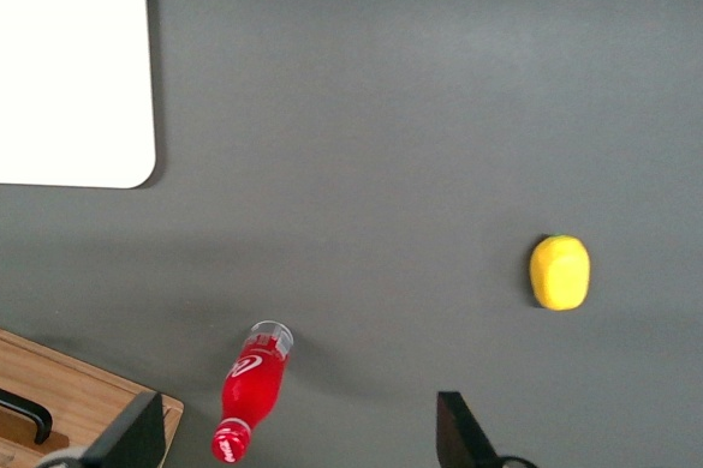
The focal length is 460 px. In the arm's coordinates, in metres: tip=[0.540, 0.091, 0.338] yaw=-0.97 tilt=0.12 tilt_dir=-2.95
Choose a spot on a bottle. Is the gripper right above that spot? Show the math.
Bottle: at (252, 382)
Where the gripper would land: (331, 214)
Gap right in the picture ≈ -0.069 m
Gap up in the picture ≈ -0.133 m
Picture right, in the arm's axes = (cos(yaw), sin(yaw)) = (cos(-0.97), sin(-0.97)) = (0.565, -0.825)
Picture up, in the arm's axes = (-sin(yaw), cos(yaw)) = (0.825, 0.565)
Move = gap right * picture right + gap up * picture up = -0.069 * (0.565, -0.825) + (-0.133) * (0.825, 0.565) = (-0.149, -0.018) m
Target = tip + move = (0.540, 0.091) + (-0.149, -0.018) = (0.391, 0.073) m
Length of the move = sqrt((-0.149)^2 + (-0.018)^2) = 0.150 m
Lined up (within 0.02 m)? 0.150 >= 0.02, so no
